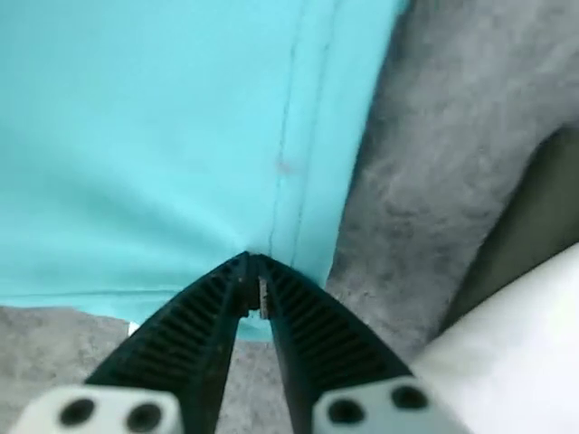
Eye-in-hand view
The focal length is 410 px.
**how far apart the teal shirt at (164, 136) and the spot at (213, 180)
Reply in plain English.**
Between the teal shirt at (164, 136) and the spot at (213, 180), the distance is 0.020 m.

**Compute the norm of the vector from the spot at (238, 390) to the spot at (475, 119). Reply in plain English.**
The distance from the spot at (238, 390) to the spot at (475, 119) is 0.138 m.

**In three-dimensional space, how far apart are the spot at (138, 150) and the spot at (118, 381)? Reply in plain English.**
The estimated distance from the spot at (118, 381) to the spot at (138, 150) is 0.073 m.

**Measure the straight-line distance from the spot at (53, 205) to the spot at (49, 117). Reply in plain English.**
As the crow flies, the spot at (53, 205) to the spot at (49, 117) is 0.030 m.

